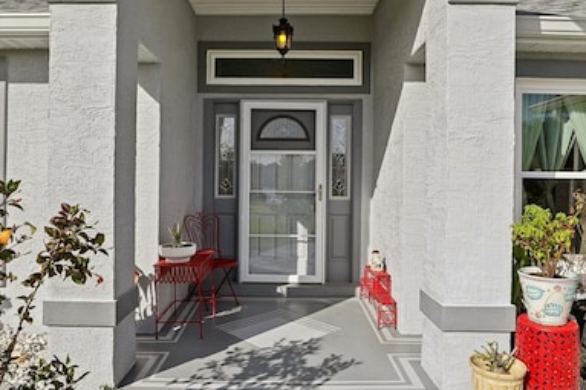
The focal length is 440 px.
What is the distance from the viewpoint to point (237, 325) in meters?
4.35

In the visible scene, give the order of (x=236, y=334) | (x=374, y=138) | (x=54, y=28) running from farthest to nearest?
(x=374, y=138) → (x=236, y=334) → (x=54, y=28)

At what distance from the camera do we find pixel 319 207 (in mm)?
5676

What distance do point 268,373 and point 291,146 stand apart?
3098mm

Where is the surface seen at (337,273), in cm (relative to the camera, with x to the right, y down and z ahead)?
(56, 100, 573)

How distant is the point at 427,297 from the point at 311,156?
2.83 metres

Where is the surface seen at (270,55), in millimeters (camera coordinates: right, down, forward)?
(-292, -1734, 5491)

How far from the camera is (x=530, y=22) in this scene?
3.74 meters

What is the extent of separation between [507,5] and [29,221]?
174 inches

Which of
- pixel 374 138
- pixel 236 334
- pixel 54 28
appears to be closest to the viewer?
pixel 54 28

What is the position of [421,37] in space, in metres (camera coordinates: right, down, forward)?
(1.03, -1.26, 3.56)

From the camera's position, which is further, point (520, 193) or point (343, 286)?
point (343, 286)

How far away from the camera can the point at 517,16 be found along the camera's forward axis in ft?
12.8

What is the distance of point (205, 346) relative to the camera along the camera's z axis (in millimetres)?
3788

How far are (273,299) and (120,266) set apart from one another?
98.3 inches

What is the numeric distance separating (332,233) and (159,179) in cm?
242

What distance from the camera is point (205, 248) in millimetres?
5567

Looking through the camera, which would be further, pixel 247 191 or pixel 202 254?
pixel 247 191

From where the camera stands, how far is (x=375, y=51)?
17.4 ft

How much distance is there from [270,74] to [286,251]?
2.25m

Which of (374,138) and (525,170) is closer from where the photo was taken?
(525,170)

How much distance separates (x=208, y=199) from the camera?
570 centimetres

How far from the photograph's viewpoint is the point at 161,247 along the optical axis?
4170mm
